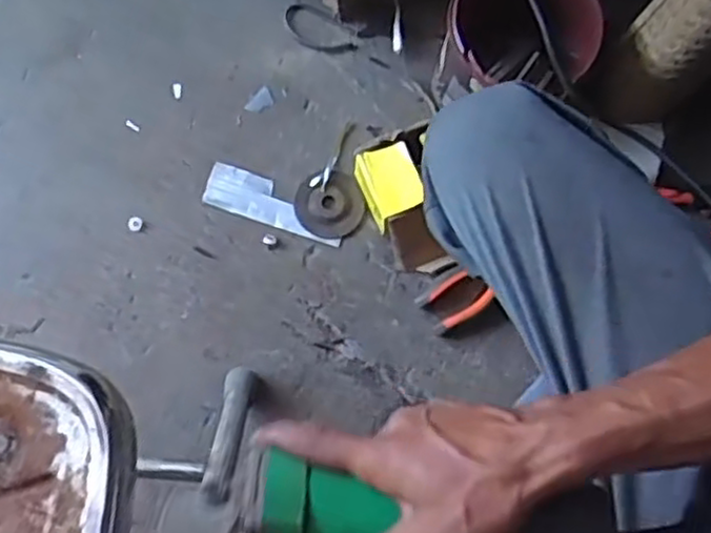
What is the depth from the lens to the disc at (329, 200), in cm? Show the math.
Edge pixels: (293, 205), (364, 205)
Real size across the line of sight ≈ 7.5 cm
Size in the image = 364 - 293 = 71 px
Focal length ≈ 740 px
Distance from the camera = focal length · real size / size in the image = 740 · 7.5 / 71 = 78.2 cm
